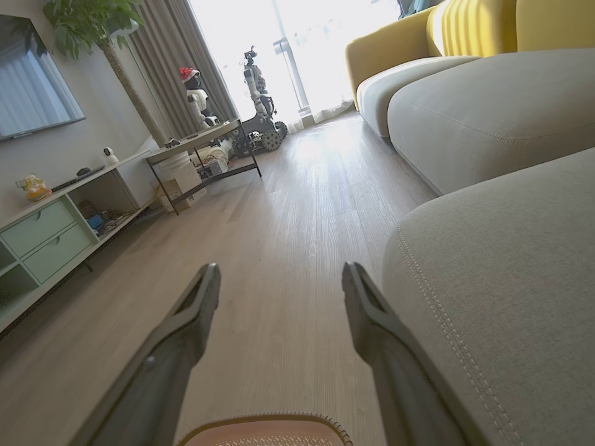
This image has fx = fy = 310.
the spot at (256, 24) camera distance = 11.8 feet.
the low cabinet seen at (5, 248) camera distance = 4.3 feet.
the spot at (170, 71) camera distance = 12.0 feet.
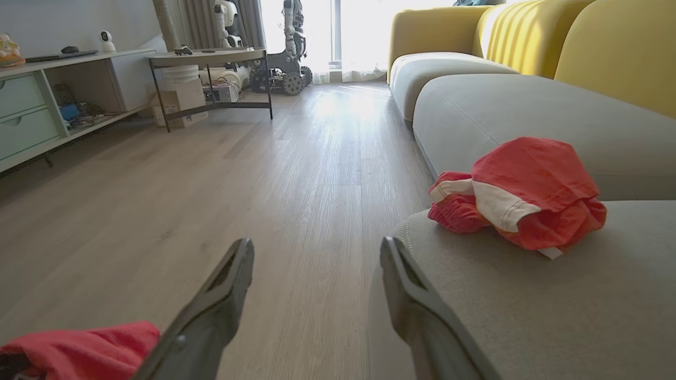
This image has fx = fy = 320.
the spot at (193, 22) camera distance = 11.4 feet.
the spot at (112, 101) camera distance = 6.4 feet.
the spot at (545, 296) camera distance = 1.0 feet.
